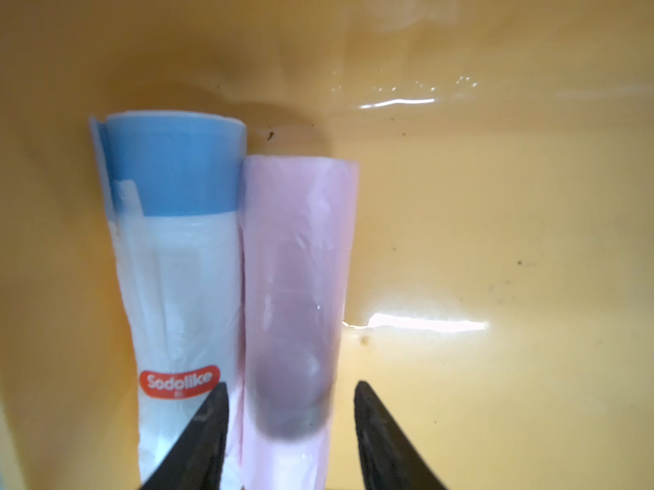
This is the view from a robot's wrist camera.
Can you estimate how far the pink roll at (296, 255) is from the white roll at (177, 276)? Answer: About 3.9 cm.
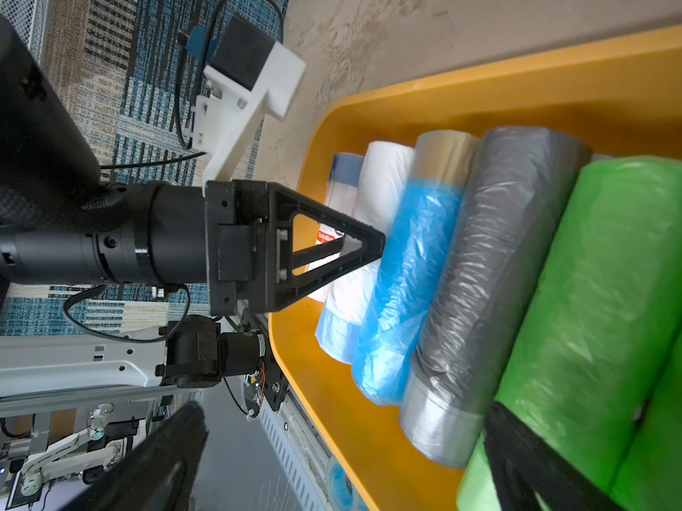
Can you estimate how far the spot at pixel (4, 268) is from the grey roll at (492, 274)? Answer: About 24.0 cm.
